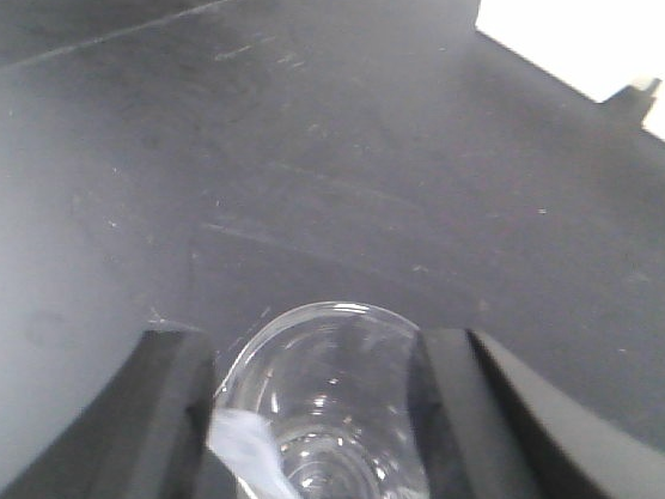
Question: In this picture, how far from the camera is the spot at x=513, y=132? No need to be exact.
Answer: Approximately 42 cm

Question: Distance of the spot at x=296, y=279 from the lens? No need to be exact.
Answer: Approximately 32 cm

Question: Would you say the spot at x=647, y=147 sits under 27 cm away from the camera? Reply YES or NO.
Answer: NO

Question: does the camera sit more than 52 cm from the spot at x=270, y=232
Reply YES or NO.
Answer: NO

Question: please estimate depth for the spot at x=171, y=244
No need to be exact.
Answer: Approximately 32 cm

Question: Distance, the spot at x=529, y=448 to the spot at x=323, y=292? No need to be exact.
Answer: Approximately 23 cm

